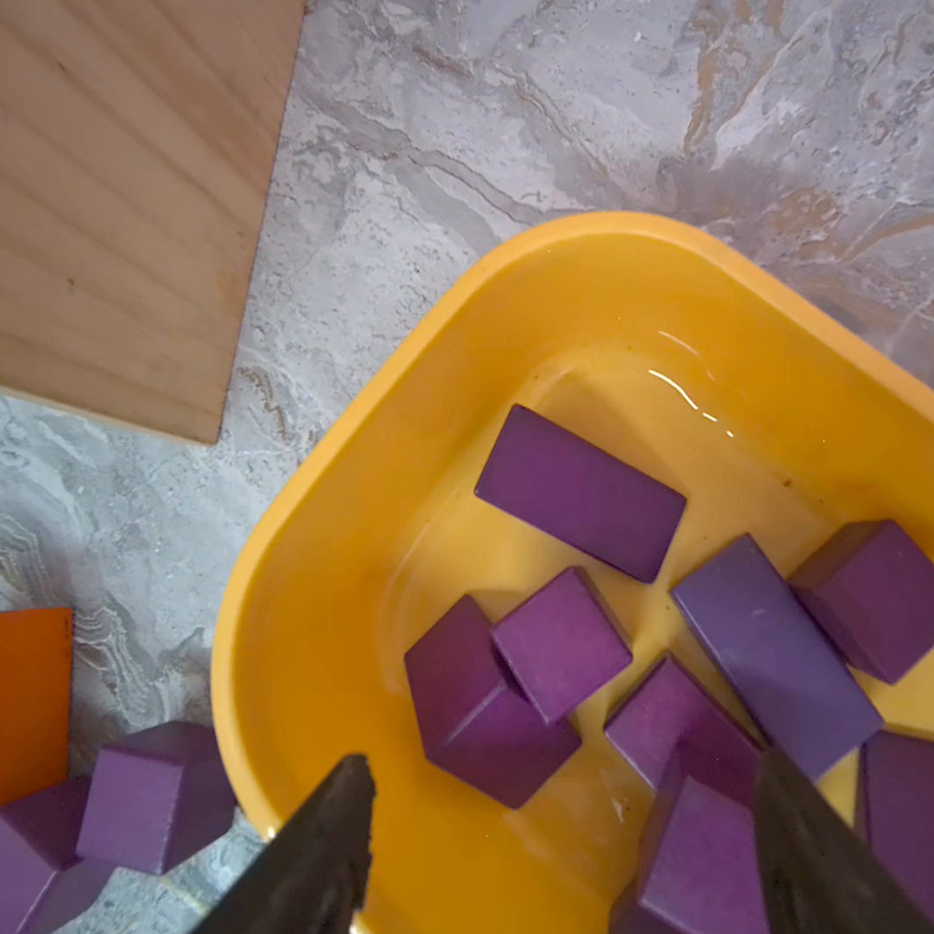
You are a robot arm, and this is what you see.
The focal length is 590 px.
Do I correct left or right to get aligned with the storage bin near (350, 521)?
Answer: Easy: left.
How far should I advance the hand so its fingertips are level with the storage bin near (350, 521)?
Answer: About 7.6 centimetres, forward only.
